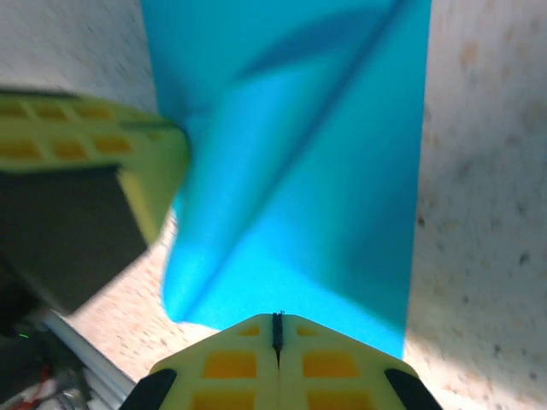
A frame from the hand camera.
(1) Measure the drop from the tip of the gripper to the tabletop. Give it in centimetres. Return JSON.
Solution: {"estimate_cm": 2.2}
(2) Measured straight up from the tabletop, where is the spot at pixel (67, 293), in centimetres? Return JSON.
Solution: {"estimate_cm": 5.3}
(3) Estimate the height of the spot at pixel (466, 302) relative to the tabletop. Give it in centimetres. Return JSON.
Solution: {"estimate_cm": 0.0}
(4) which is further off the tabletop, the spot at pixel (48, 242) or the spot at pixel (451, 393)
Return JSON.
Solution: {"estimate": "spot at pixel (48, 242)"}
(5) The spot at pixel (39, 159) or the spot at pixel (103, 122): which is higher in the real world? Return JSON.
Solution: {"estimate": "spot at pixel (39, 159)"}
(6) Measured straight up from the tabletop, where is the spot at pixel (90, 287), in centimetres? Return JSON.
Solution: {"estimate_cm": 4.7}
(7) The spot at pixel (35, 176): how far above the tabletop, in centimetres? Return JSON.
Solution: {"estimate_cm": 5.6}
